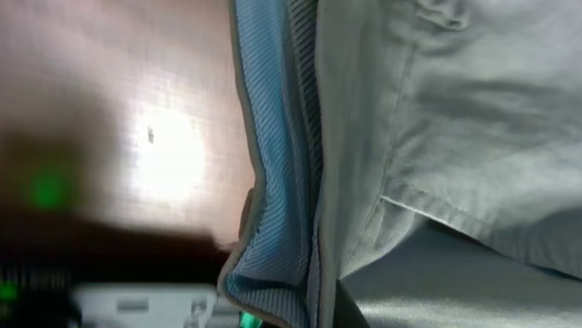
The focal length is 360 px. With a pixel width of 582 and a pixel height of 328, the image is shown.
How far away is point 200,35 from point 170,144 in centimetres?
5.6

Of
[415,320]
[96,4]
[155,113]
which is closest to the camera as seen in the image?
[96,4]

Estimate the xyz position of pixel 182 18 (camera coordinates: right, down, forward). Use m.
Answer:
(-0.043, -0.058, 0.146)

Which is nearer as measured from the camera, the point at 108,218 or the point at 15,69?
the point at 15,69

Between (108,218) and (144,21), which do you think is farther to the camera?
(108,218)

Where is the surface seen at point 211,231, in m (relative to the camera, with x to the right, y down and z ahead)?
(-0.048, 0.041, 0.219)

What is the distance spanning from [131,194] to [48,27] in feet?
0.276

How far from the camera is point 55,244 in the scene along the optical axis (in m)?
0.195

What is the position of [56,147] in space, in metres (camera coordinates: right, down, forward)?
(-0.105, -0.007, 0.164)

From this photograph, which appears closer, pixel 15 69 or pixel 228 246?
pixel 15 69

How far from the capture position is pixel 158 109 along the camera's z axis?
0.166 meters

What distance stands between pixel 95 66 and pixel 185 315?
0.468 ft

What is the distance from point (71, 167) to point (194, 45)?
0.273ft

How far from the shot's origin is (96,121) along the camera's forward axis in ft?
0.533

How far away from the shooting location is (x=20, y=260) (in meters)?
0.195

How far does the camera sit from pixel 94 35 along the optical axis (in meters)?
0.142

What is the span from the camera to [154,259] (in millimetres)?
221

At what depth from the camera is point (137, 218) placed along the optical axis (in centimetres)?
19.9

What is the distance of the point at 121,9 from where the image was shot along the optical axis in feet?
0.457

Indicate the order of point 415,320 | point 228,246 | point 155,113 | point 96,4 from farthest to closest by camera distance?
1. point 228,246
2. point 415,320
3. point 155,113
4. point 96,4

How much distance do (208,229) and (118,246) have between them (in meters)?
0.050

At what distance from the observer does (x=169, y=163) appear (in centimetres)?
18.4
